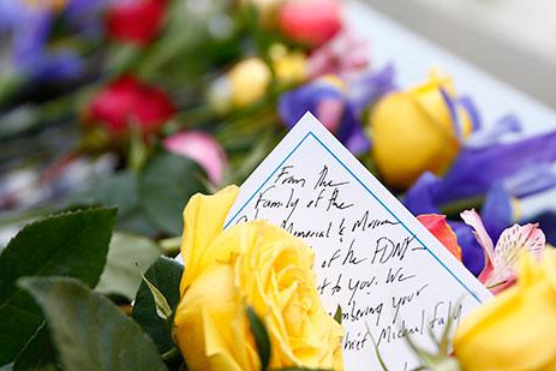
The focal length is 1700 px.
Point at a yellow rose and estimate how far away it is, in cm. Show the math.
Position in the image: (239, 287)
Edge pixels: (191, 198), (285, 366)
Span in the image = sqrt((285 - 191)^2 + (366 - 198)^2) = 193 px
Actual span: about 6.0 cm
Depth = focal length * actual span / span in the image = 1700 * 6.0 / 193 = 52.8 cm
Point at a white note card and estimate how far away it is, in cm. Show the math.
Position in the image: (359, 251)
Edge pixels: (278, 145), (431, 347)
Span in the image = sqrt((431 - 278)^2 + (347 - 145)^2) = 253 px
Actual span: about 8.3 cm
Depth = focal length * actual span / span in the image = 1700 * 8.3 / 253 = 55.8 cm
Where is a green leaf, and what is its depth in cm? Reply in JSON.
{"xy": [18, 262], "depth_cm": 58.2}
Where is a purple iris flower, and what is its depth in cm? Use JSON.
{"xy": [504, 181], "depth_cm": 64.8}
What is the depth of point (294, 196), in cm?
56.6
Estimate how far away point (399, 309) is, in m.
0.55
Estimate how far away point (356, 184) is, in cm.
56.0
